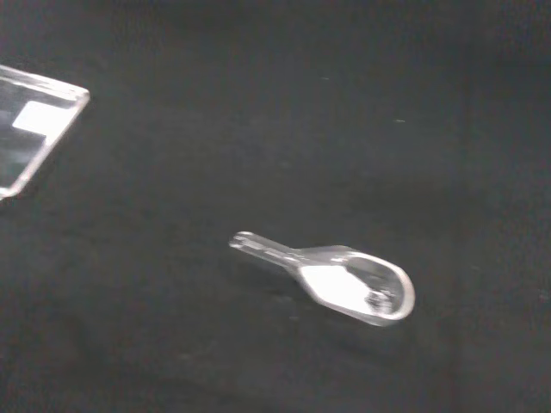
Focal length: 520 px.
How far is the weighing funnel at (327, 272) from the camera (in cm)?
30.4
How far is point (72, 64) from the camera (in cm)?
39.0
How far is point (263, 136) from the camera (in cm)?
36.9
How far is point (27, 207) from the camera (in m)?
0.320
